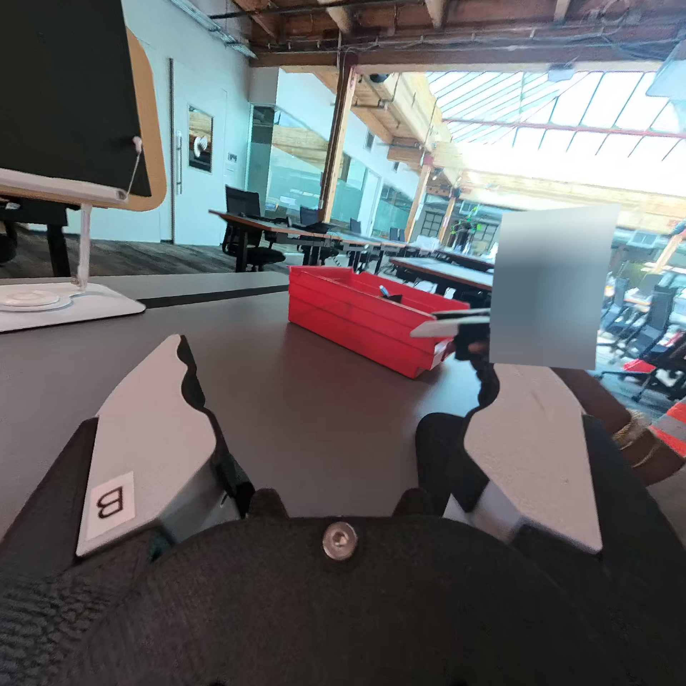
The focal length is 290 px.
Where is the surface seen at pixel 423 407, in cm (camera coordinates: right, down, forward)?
(10.2, 8.2, 36.7)

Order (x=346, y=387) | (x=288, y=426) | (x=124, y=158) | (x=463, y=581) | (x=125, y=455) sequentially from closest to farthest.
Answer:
(x=463, y=581), (x=125, y=455), (x=288, y=426), (x=346, y=387), (x=124, y=158)

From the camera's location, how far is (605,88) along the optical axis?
13.030 ft

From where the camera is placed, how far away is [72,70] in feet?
1.132

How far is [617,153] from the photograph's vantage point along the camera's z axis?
4792mm

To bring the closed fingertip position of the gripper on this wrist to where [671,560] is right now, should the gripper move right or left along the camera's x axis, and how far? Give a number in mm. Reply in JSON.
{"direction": "right", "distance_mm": 59}

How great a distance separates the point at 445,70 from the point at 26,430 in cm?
503.5

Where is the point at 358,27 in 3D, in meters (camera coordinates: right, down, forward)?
(0.203, -4.214, 3.846)

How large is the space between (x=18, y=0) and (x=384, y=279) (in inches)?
23.03

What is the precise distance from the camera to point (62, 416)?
0.763 feet

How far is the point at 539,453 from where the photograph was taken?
0.232 feet

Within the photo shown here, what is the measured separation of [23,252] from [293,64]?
171.64 inches

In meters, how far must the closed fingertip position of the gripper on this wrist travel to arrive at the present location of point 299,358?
0.272

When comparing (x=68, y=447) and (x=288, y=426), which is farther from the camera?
(x=288, y=426)

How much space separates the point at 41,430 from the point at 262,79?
20.848ft

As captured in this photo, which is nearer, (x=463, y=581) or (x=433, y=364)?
(x=463, y=581)

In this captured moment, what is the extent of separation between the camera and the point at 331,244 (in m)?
3.261

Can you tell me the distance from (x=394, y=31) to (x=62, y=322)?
206.86 inches

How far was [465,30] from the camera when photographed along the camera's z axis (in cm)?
333.0

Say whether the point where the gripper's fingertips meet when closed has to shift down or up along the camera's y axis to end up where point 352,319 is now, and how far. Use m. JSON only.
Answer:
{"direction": "up", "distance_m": 0.033}

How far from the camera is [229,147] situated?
4962mm

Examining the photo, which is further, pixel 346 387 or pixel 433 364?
pixel 433 364

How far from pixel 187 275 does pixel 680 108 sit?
6222 millimetres

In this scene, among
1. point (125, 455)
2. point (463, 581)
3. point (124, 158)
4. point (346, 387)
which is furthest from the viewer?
point (124, 158)

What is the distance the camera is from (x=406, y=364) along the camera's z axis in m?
0.429

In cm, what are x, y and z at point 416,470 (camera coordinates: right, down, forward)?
(6.7, 11.6, 26.1)

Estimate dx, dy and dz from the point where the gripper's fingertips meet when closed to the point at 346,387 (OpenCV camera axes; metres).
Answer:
(0.005, 0.062, 0.215)
